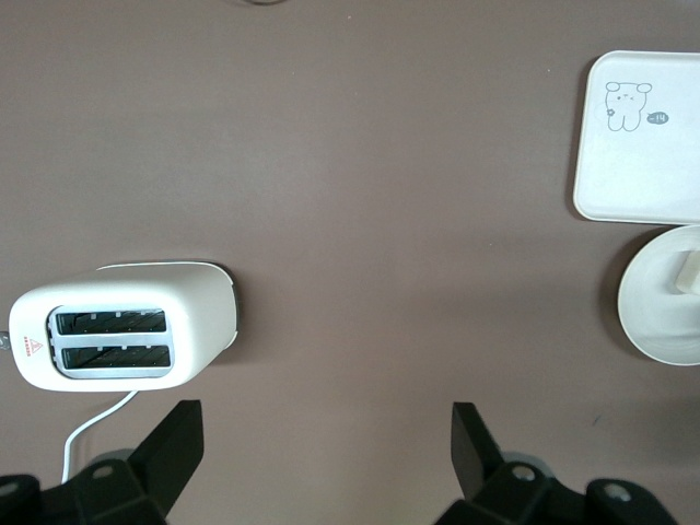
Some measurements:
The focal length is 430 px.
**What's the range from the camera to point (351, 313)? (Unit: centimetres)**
It's 62.6 centimetres away.

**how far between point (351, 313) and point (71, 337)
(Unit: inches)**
Just about 14.0 inches.

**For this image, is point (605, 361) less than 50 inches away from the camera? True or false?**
True

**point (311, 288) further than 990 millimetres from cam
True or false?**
False

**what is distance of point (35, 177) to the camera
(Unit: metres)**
Its depth is about 0.616 metres.

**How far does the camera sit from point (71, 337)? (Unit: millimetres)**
Point (71, 337) sits about 494 millimetres away.

